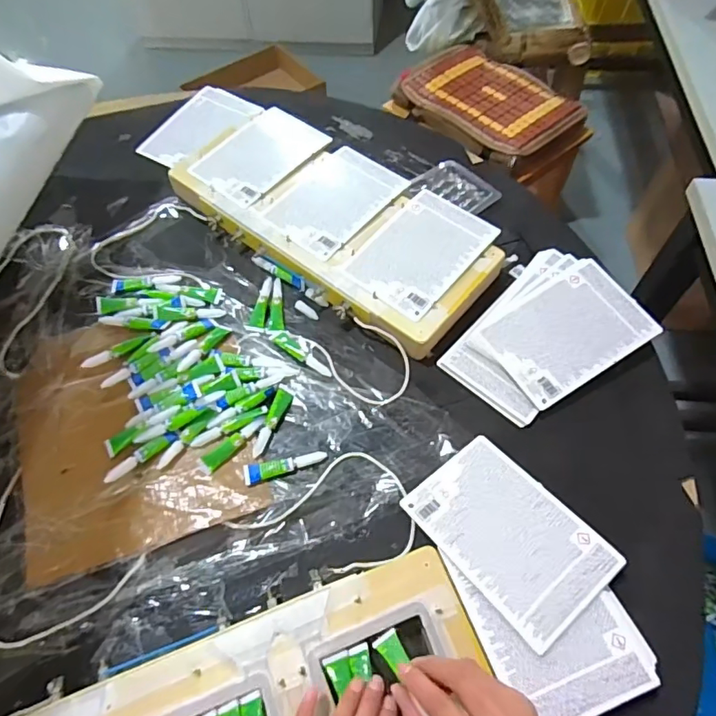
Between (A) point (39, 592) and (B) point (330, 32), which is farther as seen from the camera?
(B) point (330, 32)

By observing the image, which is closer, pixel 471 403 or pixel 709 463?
pixel 471 403

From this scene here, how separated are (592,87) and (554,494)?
215.1 cm

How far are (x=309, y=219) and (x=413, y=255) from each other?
13.7 centimetres

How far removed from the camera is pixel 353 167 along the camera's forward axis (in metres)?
0.68

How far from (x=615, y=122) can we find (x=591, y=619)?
2.18 m

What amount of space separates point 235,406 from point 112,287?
23.8 centimetres

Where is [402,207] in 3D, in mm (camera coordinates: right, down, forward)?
(55, -186, 643)

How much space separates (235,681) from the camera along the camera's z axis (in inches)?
15.89

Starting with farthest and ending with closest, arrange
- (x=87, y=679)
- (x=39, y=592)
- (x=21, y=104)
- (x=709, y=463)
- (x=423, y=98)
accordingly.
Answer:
(x=709, y=463)
(x=423, y=98)
(x=21, y=104)
(x=39, y=592)
(x=87, y=679)

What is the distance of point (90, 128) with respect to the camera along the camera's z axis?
782 millimetres

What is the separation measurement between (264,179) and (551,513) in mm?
523

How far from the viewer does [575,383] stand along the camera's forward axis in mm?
546

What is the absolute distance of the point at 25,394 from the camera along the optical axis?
0.56m

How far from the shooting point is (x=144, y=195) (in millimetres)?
730

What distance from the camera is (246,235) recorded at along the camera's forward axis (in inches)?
25.46

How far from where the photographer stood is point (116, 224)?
69.9 centimetres

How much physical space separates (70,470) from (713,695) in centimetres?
128.3

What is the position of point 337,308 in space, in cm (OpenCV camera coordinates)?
(-2.4, -5.7, 59.6)

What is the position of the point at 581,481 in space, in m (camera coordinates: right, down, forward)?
(0.217, 0.120, 0.504)

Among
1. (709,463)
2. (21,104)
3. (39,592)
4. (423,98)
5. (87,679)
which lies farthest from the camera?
(709,463)

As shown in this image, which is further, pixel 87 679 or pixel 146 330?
pixel 146 330

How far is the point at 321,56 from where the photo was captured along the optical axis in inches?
87.74
